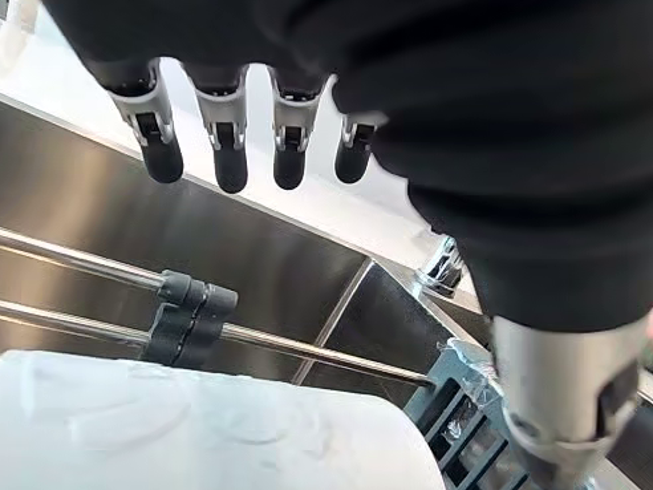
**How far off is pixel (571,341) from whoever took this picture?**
6.9 cm

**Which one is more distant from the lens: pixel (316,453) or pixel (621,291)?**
pixel (316,453)

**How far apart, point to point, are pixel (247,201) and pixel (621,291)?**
34.0 cm

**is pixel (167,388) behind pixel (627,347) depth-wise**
yes

